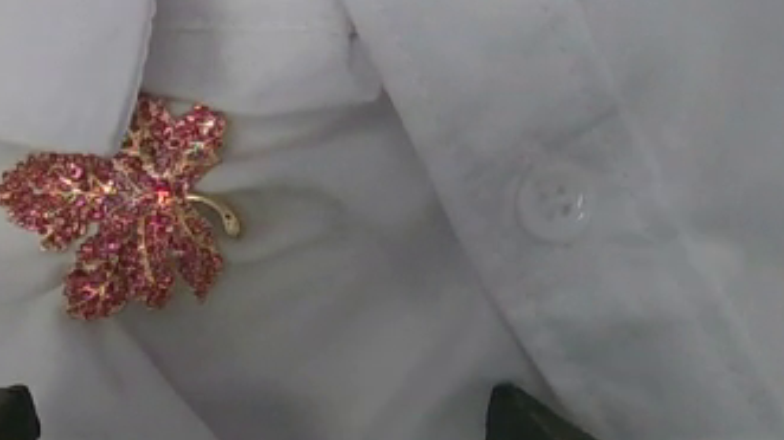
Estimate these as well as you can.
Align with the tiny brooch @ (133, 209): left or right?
Left

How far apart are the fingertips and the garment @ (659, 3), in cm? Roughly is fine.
9cm

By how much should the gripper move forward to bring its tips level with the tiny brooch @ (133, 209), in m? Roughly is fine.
0.04m

